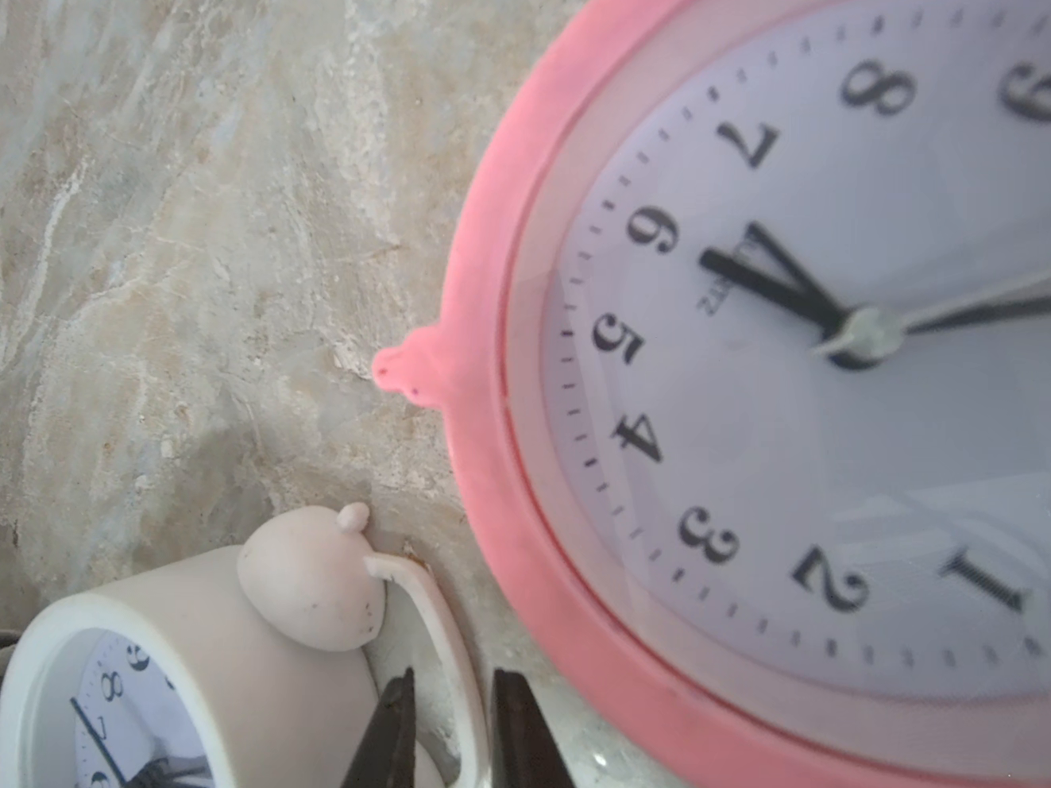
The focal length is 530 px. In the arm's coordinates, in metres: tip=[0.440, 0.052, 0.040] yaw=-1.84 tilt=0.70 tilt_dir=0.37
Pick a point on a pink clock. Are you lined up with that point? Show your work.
Pink clock: pixel (872, 384)
Where the gripper would land, going straight down: (506, 652)
Offset right in the picture ~ 0.060 m
Offset up in the picture ~ 0.049 m
Picture right, in the arm's axes = (cos(yaw), sin(yaw)) = (cos(-1.84), sin(-1.84)) = (-0.266, -0.964)
Picture up, in the arm's axes = (-sin(yaw), cos(yaw)) = (0.964, -0.266)
Move = offset right * picture right + offset up * picture up = 0.060 * (-0.266, -0.964) + 0.049 * (0.964, -0.266) = (0.031, -0.071) m
Target = tip + move = (0.440, 0.052) + (0.031, -0.071) = (0.471, -0.019) m
Distance to move = sqrt(0.031**2 + (-0.071)**2) = 0.077 m
Lined up (within 0.02 m)? 0.077 >= 0.02, so no
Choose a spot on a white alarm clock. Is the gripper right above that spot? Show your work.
White alarm clock: pixel (129, 713)
Where the gripper would land, going straight down: (506, 652)
Offset right in the picture ~ -0.083 m
Offset up in the picture ~ -0.018 m
Picture right, in the arm's axes = (cos(yaw), sin(yaw)) = (cos(-1.84), sin(-1.84)) = (-0.266, -0.964)
Picture up, in the arm's axes = (-sin(yaw), cos(yaw)) = (0.964, -0.266)
Move = offset right * picture right + offset up * picture up = -0.083 * (-0.266, -0.964) + (-0.018) * (0.964, -0.266) = (0.005, 0.085) m
Target = tip + move = (0.440, 0.052) + (0.005, 0.085) = (0.445, 0.137) m
Distance to move = sqrt(0.005**2 + 0.085**2) = 0.085 m
Lined up (within 0.02 m)? 0.085 >= 0.02, so no
